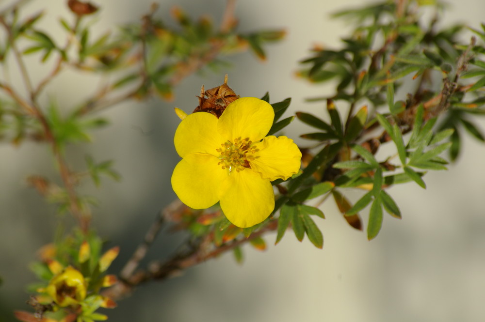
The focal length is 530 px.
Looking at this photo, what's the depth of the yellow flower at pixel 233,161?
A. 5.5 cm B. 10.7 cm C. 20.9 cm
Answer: B.
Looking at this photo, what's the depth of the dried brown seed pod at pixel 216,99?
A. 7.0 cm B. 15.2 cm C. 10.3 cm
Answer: C.
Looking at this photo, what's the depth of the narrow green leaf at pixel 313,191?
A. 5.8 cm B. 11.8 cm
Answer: B.
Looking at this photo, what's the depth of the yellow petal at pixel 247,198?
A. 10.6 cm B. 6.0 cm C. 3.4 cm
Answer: A.
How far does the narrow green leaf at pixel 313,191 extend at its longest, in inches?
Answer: 0.4 in
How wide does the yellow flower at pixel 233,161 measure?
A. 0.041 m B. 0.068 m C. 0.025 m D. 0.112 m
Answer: C.
